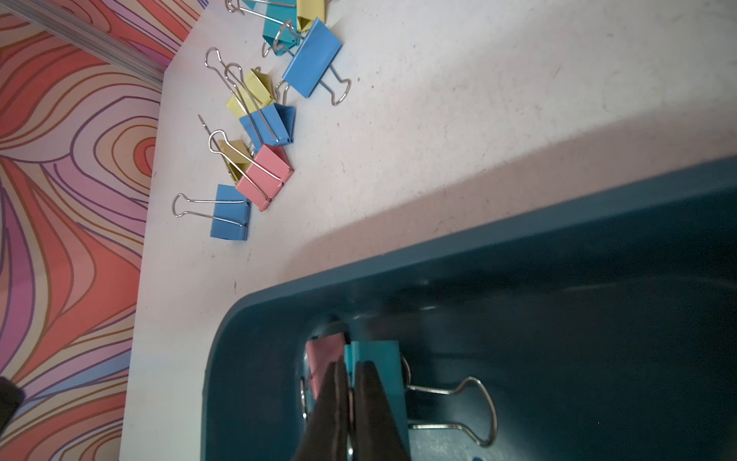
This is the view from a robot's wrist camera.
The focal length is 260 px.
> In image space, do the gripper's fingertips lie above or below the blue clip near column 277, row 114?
Below
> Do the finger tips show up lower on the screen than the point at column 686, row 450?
No
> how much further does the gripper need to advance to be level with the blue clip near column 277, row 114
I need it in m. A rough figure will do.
0.18 meters
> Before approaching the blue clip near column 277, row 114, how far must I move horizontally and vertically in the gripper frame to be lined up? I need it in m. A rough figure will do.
Left: 0.07 meters and up: 0.07 meters
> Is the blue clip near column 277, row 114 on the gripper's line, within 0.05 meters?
No
